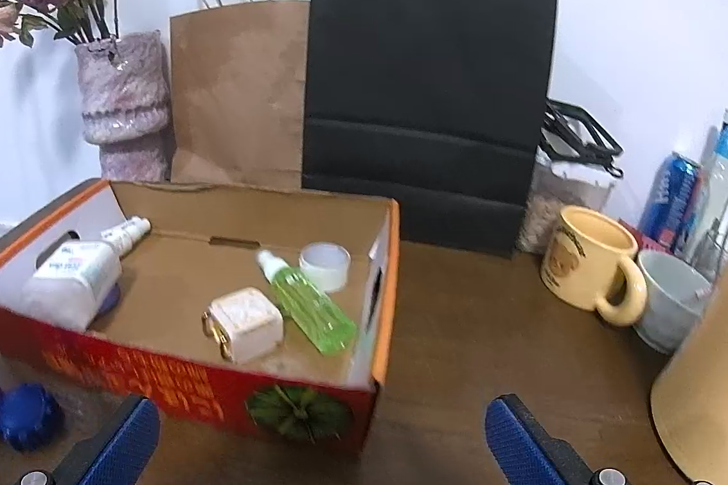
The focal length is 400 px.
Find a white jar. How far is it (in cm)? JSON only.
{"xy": [326, 263], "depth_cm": 35.4}
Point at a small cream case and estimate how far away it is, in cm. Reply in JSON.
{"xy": [246, 324], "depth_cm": 26.4}
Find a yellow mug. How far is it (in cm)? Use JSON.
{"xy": [590, 266], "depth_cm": 31.8}
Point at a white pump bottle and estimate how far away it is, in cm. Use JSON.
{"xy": [76, 279], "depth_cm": 25.7}
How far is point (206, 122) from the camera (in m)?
0.467
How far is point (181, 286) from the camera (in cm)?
35.0
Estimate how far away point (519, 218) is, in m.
0.391
